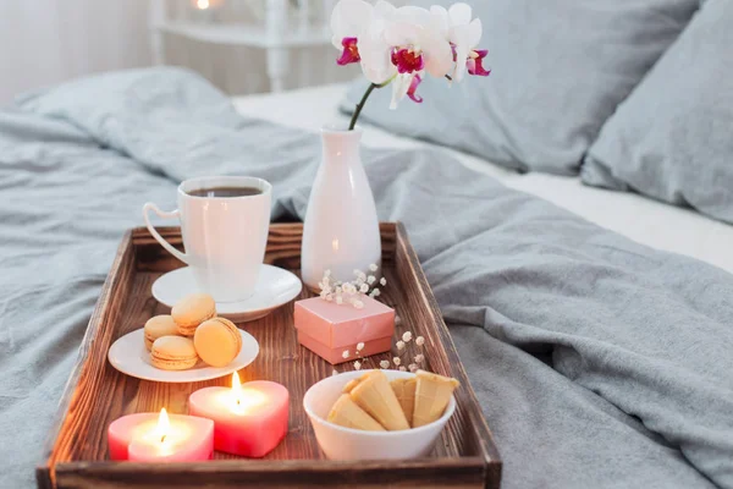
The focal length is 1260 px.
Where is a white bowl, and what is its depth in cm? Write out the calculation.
Location: (362, 438)
Opposite edges: (306, 411), (434, 443)
Apparent size = sqrt((434 - 306)^2 + (443 - 411)^2) = 132 px
Physical size: about 9.5 cm
Depth = focal length * physical size / apparent size = 1260 * 9.5 / 132 = 90.7 cm
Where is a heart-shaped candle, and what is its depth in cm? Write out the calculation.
Location: (160, 438)
Opposite edges: (108, 438), (213, 438)
Apparent size = 213 - 108 = 105 px
Physical size: about 7.7 cm
Depth = focal length * physical size / apparent size = 1260 * 7.7 / 105 = 92.4 cm
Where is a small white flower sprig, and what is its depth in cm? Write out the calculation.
Location: (397, 360)
Opposite edges: (334, 369), (423, 349)
Apparent size = sqrt((423 - 334)^2 + (369 - 349)^2) = 91 px
Physical size: about 8.1 cm
Depth = focal length * physical size / apparent size = 1260 * 8.1 / 91 = 112.2 cm
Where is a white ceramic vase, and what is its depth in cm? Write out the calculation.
Location: (340, 213)
Opposite edges: (336, 279), (345, 131)
Apparent size = sqrt((345 - 336)^2 + (279 - 131)^2) = 148 px
Physical size: about 14.7 cm
Depth = focal length * physical size / apparent size = 1260 * 14.7 / 148 = 125.1 cm
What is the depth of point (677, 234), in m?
1.505
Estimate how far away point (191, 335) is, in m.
1.088
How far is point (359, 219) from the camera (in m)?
1.252
